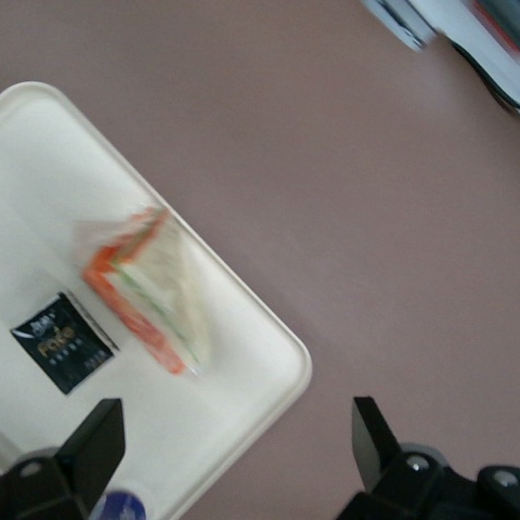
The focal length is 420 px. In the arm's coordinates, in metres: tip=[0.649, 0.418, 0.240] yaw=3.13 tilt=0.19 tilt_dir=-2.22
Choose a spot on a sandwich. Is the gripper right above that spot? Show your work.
Sandwich: pixel (145, 286)
Spot straight below the gripper: (230, 324)
Error right in the image ≈ -0.061 m
Error up in the image ≈ 0.041 m
Image right, in the arm's axes = (cos(yaw), sin(yaw)) = (cos(3.13), sin(3.13)) = (-1.000, 0.012)
Image up, in the arm's axes = (-sin(yaw), cos(yaw)) = (-0.012, -1.000)
Move = error right × image right + error up × image up = -0.061 × (-1.000, 0.012) + 0.041 × (-0.012, -1.000) = (0.061, -0.042) m
New position = tip + move = (0.649, 0.418) + (0.061, -0.042) = (0.710, 0.376) m
Length of the move = √(0.061² + (-0.042)²) = 0.074 m
Lined up (within 0.02 m)? 0.074 ≥ 0.02, so no
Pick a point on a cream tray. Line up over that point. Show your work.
Cream tray: pixel (4, 195)
Spot straight below the gripper: (230, 324)
Error right in the image ≈ -0.200 m
Error up in the image ≈ 0.124 m
Image right, in the arm's axes = (cos(yaw), sin(yaw)) = (cos(3.13), sin(3.13)) = (-1.000, 0.012)
Image up, in the arm's axes = (-sin(yaw), cos(yaw)) = (-0.012, -1.000)
Move = error right × image right + error up × image up = -0.200 × (-1.000, 0.012) + 0.124 × (-0.012, -1.000) = (0.199, -0.126) m
New position = tip + move = (0.649, 0.418) + (0.199, -0.126) = (0.848, 0.292) m
Length of the move = √(0.199² + (-0.126)²) = 0.236 m
Already lined up (within 0.02 m)? 0.236 ≥ 0.02, so no
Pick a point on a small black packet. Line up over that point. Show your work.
Small black packet: pixel (63, 341)
Spot straight below the gripper: (230, 324)
Error right in the image ≈ -0.141 m
Error up in the image ≈ -0.006 m
Image right, in the arm's axes = (cos(yaw), sin(yaw)) = (cos(3.13), sin(3.13)) = (-1.000, 0.012)
Image up, in the arm's axes = (-sin(yaw), cos(yaw)) = (-0.012, -1.000)
Move = error right × image right + error up × image up = -0.141 × (-1.000, 0.012) + (-0.006) × (-0.012, -1.000) = (0.141, 0.004) m
New position = tip + move = (0.649, 0.418) + (0.141, 0.004) = (0.790, 0.422) m
Length of the move = √(0.141² + 0.004²) = 0.141 m
Already lined up (within 0.02 m)? 0.141 ≥ 0.02, so no
